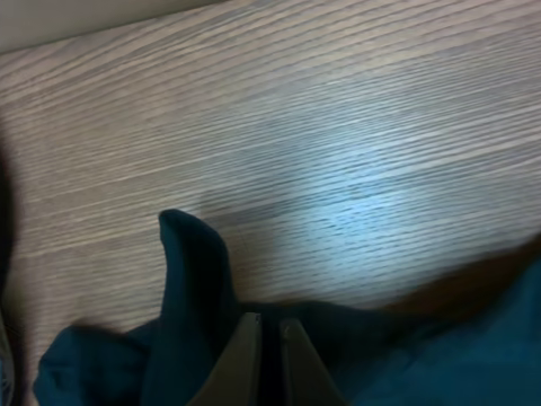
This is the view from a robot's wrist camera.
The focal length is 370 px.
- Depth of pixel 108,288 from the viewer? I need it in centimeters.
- 27.5cm.
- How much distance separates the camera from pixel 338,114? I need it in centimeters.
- 27.2cm.
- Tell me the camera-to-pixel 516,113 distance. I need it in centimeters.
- 26.3cm.
